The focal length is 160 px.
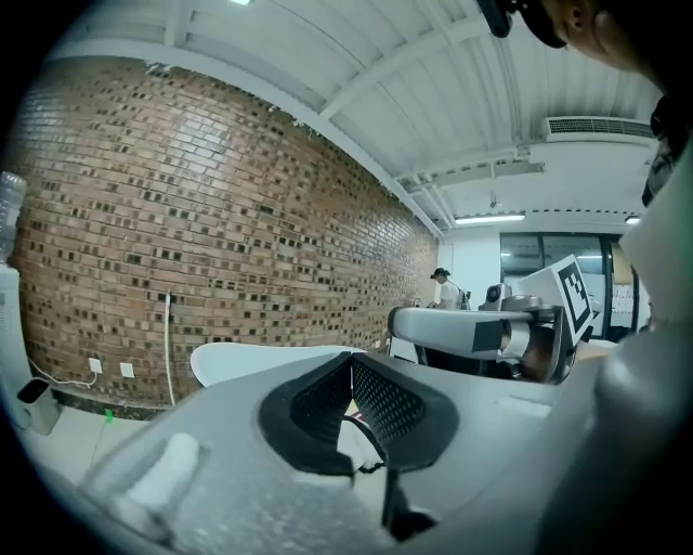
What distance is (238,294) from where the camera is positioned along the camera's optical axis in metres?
0.921

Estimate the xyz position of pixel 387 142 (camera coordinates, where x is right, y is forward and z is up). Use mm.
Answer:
(468, 1683, 1645)

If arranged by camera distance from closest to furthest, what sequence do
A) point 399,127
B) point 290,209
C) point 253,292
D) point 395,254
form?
point 253,292 → point 290,209 → point 399,127 → point 395,254

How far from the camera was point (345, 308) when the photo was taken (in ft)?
5.207

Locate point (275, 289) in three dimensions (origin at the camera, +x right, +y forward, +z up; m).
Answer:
(-0.523, 1.097, -0.108)

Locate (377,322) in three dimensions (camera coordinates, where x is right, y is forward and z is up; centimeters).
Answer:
(34.6, 196.5, -59.4)

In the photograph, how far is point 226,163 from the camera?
0.786 m

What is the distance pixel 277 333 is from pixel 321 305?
42.5cm

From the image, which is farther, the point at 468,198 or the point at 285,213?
the point at 468,198

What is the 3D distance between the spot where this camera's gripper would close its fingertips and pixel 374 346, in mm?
2046

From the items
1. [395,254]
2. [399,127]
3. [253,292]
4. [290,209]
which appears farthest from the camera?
[395,254]

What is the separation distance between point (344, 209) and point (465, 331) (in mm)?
1582

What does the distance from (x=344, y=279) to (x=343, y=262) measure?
0.156 m

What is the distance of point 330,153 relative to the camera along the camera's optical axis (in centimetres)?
135.7

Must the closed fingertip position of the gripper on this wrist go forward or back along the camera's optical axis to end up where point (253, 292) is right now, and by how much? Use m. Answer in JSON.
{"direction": "forward", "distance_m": 0.881}

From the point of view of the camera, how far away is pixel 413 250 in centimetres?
258.3

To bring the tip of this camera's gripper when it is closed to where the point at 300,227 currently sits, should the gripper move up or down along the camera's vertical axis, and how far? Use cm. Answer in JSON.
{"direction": "up", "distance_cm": 42.2}

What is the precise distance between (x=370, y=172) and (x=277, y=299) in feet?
5.689

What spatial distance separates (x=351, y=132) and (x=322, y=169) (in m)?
0.857

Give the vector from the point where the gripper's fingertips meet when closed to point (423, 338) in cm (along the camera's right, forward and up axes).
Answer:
(4.3, -0.8, 1.0)

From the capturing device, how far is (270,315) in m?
1.071

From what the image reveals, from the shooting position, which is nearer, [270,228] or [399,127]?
[270,228]

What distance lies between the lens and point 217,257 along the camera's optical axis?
0.822 m

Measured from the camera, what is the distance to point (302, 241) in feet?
4.031

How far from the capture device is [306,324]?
4.213 feet

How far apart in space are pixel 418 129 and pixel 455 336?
7.338ft

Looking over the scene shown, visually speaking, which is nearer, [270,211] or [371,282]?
[270,211]
